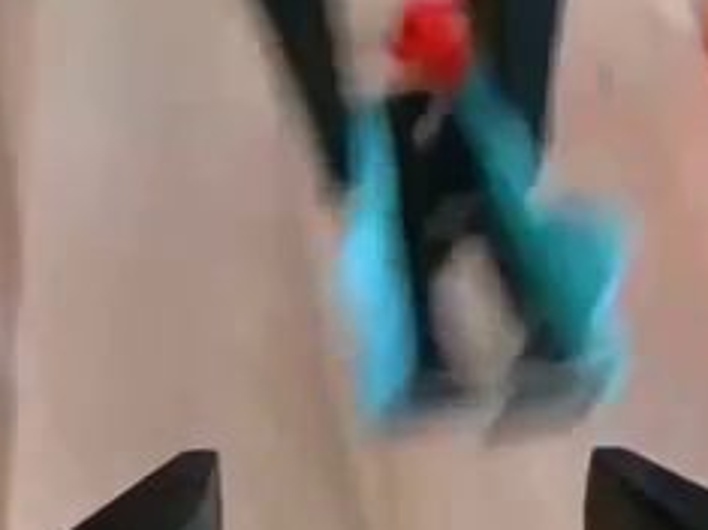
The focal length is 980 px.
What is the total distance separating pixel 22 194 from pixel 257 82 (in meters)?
0.077

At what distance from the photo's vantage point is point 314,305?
0.798ft

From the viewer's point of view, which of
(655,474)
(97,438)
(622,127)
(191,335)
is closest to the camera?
(655,474)

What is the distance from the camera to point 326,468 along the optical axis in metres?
0.218

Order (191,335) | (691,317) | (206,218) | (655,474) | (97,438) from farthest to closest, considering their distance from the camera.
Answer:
(691,317), (206,218), (191,335), (97,438), (655,474)

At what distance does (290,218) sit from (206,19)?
0.075 metres

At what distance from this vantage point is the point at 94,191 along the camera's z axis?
0.809 ft

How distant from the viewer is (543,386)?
109mm

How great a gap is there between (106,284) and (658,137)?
17.9 centimetres

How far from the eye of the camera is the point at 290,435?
0.221 meters

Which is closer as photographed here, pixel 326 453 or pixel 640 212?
pixel 326 453

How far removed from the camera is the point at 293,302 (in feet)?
0.795

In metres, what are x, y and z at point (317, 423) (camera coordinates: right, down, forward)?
(-0.009, 0.037, 0.225)

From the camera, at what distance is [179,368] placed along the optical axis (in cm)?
22.4

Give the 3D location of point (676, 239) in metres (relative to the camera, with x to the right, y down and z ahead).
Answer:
(0.094, -0.007, 0.287)

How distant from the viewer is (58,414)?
0.689 feet

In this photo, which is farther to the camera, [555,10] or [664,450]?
[664,450]

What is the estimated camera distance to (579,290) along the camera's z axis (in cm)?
10.8

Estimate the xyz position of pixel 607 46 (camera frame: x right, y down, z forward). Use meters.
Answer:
(0.084, -0.072, 0.330)

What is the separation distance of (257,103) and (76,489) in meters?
0.124

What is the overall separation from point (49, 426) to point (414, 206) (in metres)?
0.121

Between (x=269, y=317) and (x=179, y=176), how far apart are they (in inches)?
1.88

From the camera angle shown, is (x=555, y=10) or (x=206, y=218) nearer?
(x=555, y=10)
